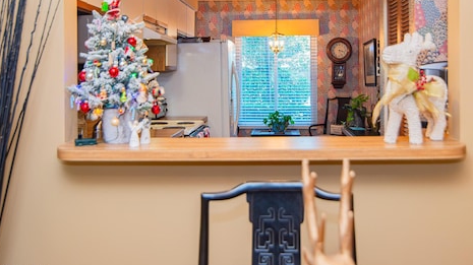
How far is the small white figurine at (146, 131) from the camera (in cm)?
160.2
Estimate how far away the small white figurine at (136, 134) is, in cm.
156.1
